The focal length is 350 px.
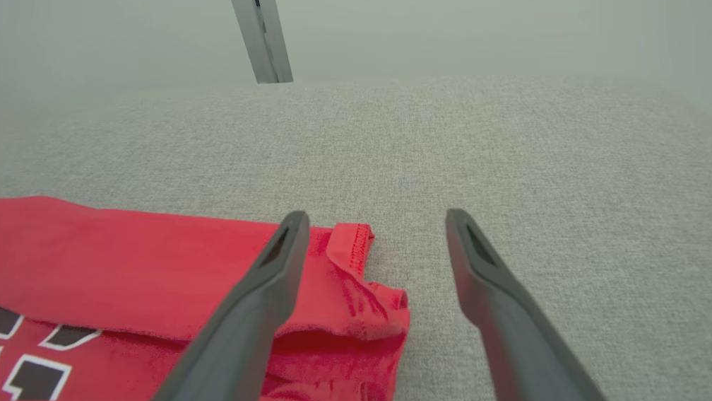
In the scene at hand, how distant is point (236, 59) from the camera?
2.209 ft

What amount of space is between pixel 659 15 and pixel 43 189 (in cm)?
84.5

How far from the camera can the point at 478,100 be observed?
317 millimetres

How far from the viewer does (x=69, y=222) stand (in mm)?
207

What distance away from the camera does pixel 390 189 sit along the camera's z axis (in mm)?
229

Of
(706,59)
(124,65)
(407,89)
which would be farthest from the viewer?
(124,65)

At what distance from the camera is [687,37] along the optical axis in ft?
1.83

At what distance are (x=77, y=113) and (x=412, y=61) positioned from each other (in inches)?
20.18

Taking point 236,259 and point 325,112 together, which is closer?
point 236,259

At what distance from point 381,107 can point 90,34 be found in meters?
0.69

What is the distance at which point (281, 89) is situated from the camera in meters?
0.37

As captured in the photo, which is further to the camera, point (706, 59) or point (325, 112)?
point (706, 59)

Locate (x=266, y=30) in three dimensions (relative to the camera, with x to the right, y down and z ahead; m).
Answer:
(-0.162, -0.310, 0.632)

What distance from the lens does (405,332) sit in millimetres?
150

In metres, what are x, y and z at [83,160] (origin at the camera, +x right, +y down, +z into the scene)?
(-0.223, -0.033, 0.286)

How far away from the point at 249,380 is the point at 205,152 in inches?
9.57

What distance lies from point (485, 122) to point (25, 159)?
39.6cm

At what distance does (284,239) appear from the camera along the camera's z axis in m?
0.09

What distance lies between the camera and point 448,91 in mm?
339

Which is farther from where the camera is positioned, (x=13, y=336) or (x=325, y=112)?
(x=325, y=112)

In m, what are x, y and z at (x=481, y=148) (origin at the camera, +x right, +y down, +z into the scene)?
(0.093, -0.039, 0.256)

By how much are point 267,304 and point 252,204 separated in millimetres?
160

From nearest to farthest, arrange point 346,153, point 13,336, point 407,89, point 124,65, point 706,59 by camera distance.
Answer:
point 13,336 < point 346,153 < point 407,89 < point 706,59 < point 124,65
